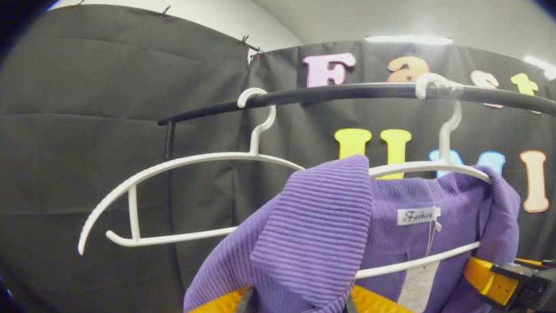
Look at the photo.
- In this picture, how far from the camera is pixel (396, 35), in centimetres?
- Approximately 250.7 centimetres.
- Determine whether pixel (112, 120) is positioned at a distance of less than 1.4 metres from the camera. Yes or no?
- Yes.
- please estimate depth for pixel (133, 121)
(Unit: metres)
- Estimated at 0.820 metres.
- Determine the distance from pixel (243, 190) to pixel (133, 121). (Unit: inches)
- I'd say 26.6 inches.
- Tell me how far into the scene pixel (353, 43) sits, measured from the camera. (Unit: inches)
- That's 45.4 inches.
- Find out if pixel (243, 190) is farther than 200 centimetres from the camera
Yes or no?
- No.
